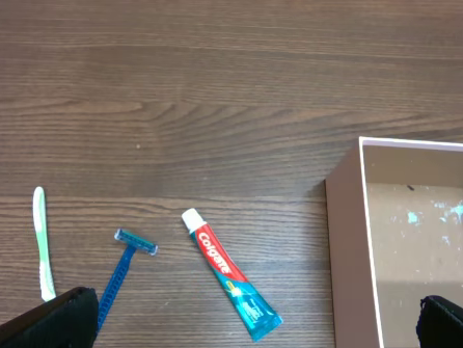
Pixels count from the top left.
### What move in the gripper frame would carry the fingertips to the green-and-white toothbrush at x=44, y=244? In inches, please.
8.3 inches to the left; 4.9 inches down; 8.0 inches forward

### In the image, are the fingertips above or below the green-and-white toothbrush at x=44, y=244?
Below

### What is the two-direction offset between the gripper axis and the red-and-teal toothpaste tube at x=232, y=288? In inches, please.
0.9 inches to the left; 6.3 inches down

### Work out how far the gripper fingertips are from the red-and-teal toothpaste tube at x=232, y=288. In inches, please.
9.5 inches

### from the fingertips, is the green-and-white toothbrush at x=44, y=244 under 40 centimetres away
Yep

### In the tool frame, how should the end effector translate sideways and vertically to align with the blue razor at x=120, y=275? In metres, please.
0.133 metres to the left; 0.151 metres down

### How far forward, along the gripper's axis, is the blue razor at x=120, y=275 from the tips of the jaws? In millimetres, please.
187 millimetres

